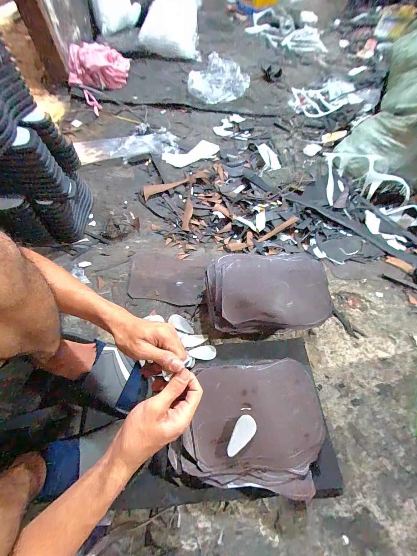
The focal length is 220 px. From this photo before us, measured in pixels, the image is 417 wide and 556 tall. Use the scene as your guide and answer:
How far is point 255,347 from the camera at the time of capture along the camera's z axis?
0.561m

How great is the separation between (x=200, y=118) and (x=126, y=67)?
606 millimetres

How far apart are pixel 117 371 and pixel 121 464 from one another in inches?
8.91

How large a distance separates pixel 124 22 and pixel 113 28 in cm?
15.9

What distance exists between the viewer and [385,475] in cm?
45.6

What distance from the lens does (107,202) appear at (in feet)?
2.699

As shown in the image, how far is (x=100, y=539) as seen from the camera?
15.26 inches

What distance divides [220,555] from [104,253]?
0.724 m

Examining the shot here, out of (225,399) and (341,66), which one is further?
(341,66)

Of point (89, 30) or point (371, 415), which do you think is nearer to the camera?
point (371, 415)

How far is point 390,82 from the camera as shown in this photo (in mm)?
953

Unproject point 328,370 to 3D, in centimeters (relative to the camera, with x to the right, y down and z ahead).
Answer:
(29.8, 23.0, 55.0)

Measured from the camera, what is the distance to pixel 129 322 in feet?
1.105

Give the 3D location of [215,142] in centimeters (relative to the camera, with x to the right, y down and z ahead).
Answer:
(3.3, -60.5, 99.0)

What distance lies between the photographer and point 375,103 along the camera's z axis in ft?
3.298

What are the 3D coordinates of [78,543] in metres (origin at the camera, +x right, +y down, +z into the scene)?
(-0.137, 0.279, 0.232)

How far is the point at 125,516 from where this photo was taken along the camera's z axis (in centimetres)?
40.5

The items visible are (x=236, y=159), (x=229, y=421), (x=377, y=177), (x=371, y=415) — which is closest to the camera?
(x=229, y=421)

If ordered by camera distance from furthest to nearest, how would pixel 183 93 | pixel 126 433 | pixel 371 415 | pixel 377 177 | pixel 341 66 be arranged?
pixel 341 66 → pixel 183 93 → pixel 377 177 → pixel 371 415 → pixel 126 433

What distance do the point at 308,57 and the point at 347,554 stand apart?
6.952 feet

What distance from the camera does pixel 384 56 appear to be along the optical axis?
1281 mm

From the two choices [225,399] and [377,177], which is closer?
[225,399]

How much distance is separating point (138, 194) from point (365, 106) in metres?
1.103
